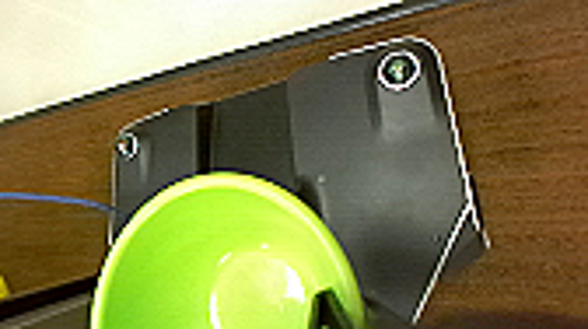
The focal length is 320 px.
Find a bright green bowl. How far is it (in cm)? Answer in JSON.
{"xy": [225, 257], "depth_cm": 18.2}
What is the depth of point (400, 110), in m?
0.435
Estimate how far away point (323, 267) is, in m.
0.162
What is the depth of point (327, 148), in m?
0.473
